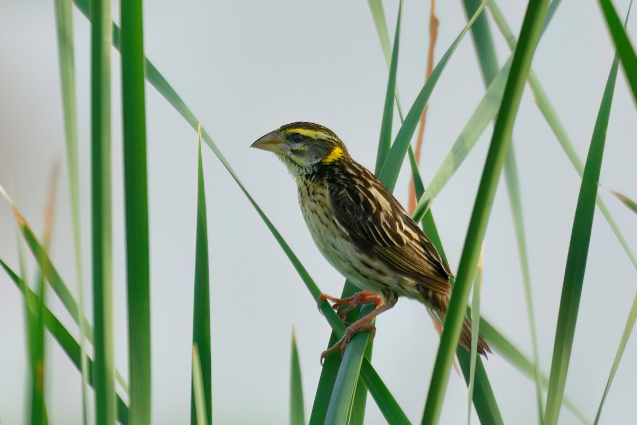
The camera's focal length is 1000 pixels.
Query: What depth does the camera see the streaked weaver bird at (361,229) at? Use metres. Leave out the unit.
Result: 0.422
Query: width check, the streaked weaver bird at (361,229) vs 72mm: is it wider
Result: No.
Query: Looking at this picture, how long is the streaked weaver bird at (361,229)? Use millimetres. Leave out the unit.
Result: 130
